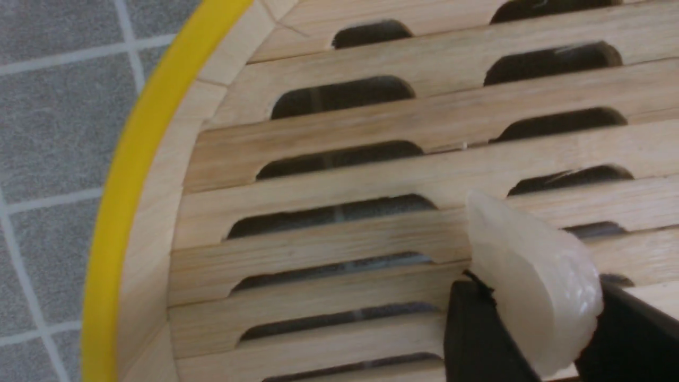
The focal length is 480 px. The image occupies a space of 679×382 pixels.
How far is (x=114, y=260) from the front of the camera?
7.6 cm

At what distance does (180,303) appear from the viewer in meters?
0.113

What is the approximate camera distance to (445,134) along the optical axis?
0.116 metres

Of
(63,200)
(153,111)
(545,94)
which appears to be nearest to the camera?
(153,111)

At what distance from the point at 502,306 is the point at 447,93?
0.167 ft

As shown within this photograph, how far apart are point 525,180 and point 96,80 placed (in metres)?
0.117

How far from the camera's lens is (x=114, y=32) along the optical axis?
0.131 meters

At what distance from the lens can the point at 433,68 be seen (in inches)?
4.53

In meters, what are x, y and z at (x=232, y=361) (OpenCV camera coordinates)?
(-0.028, 0.041, 0.121)

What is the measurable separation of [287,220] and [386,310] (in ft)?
0.111

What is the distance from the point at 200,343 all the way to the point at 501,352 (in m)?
0.070

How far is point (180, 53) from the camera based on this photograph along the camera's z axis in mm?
75

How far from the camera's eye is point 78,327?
14.4 cm

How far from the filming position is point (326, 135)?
115 mm

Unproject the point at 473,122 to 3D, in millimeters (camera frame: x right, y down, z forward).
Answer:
(32, -18, 116)

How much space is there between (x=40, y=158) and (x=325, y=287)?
0.293 feet

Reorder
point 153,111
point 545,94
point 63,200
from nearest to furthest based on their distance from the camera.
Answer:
point 153,111 → point 545,94 → point 63,200

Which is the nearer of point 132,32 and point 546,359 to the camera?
point 546,359

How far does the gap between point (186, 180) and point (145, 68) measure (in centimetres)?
4.1

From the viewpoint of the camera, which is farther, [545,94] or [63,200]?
[63,200]

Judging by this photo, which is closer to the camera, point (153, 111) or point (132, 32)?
point (153, 111)

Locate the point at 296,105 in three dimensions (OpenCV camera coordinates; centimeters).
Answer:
(-1.1, -2.3, 11.9)

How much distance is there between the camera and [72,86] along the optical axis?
133 millimetres
